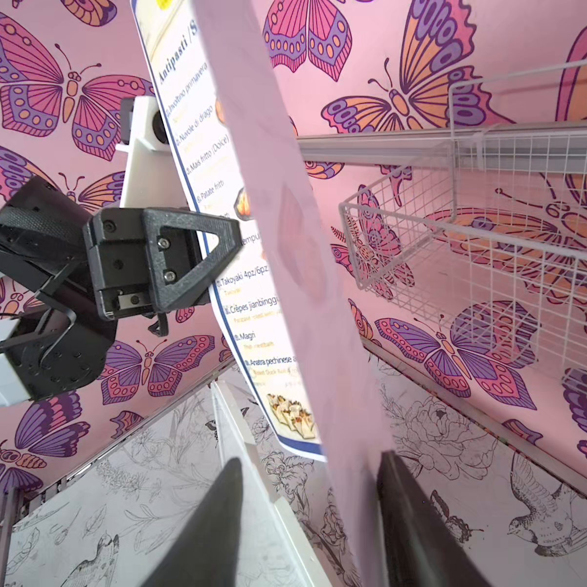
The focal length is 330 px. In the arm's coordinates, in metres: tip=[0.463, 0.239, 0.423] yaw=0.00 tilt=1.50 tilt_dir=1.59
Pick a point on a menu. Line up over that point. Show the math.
Menu: pixel (243, 294)
Where the gripper would land: below the picture
Gap right in the picture: about -0.048 m
Gap up in the picture: about 0.121 m
Picture right, in the arm's axes = (cos(yaw), sin(yaw)) = (cos(0.00), sin(0.00)) = (1.000, 0.000)
Picture up, in the arm's axes = (-sin(yaw), cos(yaw)) = (0.000, 1.000)
Move = gap right * picture right + gap up * picture up = -0.048 * (1.000, 0.000) + 0.121 * (0.000, 1.000) = (-0.048, 0.121) m
Goal = tip + move = (0.463, 0.239) + (-0.048, 0.121) = (0.415, 0.360) m
Distance to move = sqrt((-0.048)^2 + 0.121^2) = 0.130 m
Already lined up (within 0.02 m)? 0.130 >= 0.02, so no
